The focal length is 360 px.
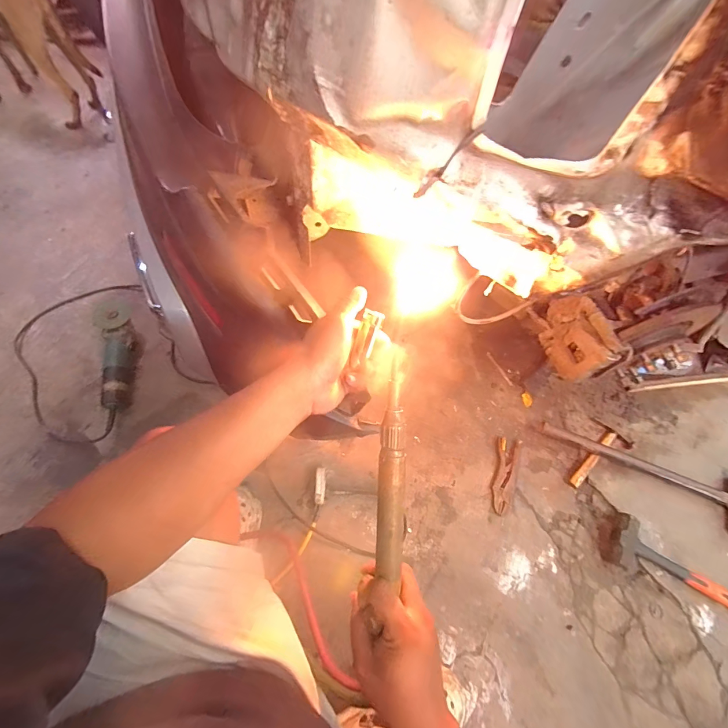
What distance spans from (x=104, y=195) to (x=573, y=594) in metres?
1.793

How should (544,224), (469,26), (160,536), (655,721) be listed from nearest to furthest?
1. (469,26)
2. (160,536)
3. (544,224)
4. (655,721)

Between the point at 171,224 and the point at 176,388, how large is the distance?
1.772 feet

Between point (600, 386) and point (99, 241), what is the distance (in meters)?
1.598

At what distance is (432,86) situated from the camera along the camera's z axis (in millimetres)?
286

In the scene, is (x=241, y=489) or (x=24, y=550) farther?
(x=241, y=489)

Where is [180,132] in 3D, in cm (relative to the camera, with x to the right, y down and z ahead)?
(-29.2, -37.0, 57.0)

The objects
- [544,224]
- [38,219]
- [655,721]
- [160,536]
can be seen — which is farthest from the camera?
[38,219]

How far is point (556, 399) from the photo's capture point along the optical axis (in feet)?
3.498

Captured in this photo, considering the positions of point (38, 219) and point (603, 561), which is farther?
point (38, 219)

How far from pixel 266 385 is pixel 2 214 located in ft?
4.545

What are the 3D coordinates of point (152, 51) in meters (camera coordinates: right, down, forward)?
(-0.348, -0.513, 0.587)

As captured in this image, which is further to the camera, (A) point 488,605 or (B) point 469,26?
(A) point 488,605

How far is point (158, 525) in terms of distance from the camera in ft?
1.018

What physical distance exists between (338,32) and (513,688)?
3.626 feet

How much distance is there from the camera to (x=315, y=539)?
2.631ft

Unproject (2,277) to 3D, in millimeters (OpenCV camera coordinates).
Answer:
(-954, -228, 943)

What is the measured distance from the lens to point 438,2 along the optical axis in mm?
237

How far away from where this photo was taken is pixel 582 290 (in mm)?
379

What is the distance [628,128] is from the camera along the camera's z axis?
0.262 meters

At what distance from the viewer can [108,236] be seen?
1124 millimetres

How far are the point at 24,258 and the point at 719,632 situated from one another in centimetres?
202.2

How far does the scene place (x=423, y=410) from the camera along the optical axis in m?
0.988
